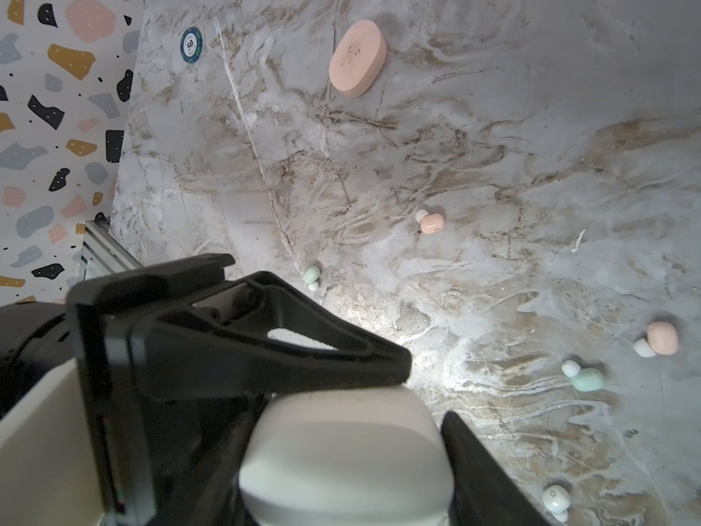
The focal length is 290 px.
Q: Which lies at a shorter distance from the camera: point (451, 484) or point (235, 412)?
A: point (451, 484)
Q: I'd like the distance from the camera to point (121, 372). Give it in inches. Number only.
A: 3.4
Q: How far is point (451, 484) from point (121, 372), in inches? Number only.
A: 3.8
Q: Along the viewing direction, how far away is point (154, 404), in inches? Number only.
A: 3.6
